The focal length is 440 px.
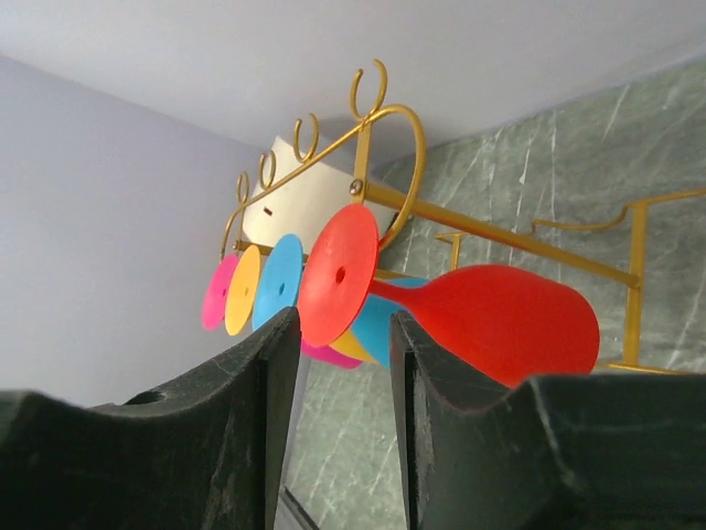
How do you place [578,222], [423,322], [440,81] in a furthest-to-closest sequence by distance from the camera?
[440,81] > [578,222] > [423,322]

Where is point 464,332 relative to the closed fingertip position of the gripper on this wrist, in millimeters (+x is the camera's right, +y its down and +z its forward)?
(61, 23, 92)

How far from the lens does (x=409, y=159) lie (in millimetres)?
817

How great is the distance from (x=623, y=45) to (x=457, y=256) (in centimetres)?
32.0

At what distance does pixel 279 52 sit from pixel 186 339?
1.899 feet

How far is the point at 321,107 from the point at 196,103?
0.244m

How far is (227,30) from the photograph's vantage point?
0.546m

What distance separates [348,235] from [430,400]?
16.4 cm

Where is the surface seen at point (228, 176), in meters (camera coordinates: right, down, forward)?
(-0.279, -0.180, 0.912)

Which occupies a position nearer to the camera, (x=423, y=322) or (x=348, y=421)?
(x=423, y=322)

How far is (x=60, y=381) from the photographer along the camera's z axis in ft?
2.501

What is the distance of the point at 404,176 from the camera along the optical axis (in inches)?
32.37

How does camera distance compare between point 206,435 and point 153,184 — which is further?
point 153,184

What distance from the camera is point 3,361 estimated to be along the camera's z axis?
72.3 cm

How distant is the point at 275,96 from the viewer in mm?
701

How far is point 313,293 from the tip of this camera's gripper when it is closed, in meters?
0.095

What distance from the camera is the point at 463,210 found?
25.93 inches

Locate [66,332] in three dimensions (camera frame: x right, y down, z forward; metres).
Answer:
(-0.527, 0.127, 0.768)

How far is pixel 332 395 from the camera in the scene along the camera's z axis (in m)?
0.855

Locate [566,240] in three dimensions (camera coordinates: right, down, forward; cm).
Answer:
(23.6, -2.5, 49.6)

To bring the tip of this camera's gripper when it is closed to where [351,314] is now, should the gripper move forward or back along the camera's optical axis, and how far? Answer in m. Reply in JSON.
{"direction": "forward", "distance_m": 0.054}

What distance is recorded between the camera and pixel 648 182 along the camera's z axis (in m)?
0.432

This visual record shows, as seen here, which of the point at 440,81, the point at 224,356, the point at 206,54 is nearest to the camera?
the point at 224,356

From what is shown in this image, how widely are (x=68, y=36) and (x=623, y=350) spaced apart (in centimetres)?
83.0

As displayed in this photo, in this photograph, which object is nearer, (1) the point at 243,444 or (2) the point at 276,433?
(1) the point at 243,444

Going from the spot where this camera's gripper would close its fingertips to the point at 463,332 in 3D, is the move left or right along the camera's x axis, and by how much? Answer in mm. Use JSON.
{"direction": "right", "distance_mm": 60}

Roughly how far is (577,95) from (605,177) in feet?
0.404
